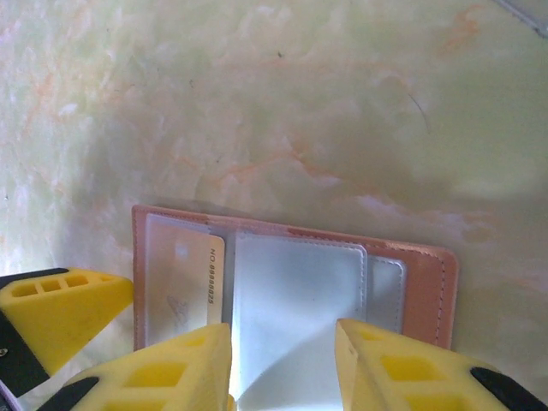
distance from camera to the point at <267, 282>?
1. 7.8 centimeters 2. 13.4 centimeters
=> 2.
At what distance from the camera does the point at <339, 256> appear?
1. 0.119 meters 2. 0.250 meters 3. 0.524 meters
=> 1.
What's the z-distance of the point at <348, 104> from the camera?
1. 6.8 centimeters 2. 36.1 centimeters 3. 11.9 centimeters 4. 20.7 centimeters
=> 3.
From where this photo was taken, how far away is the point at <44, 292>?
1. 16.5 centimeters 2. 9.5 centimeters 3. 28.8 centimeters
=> 1.
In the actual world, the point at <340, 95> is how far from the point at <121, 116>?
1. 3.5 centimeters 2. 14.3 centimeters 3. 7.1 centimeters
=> 2.
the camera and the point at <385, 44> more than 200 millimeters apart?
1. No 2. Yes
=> 1.
